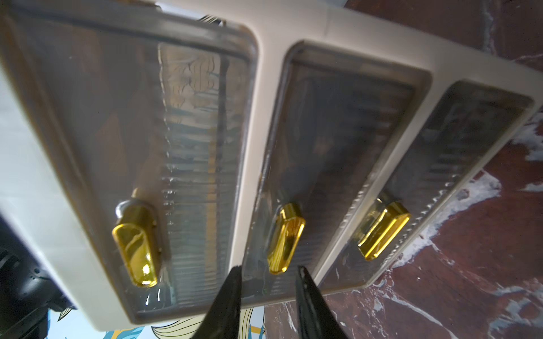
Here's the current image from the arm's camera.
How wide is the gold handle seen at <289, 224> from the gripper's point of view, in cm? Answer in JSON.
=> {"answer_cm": 1.4}
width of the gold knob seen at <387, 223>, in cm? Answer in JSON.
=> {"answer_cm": 2.3}
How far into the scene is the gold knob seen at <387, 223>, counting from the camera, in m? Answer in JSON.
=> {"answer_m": 0.125}
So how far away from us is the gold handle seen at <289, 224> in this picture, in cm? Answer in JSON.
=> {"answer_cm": 10.2}
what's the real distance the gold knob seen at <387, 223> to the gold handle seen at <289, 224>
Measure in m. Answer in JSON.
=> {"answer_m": 0.072}
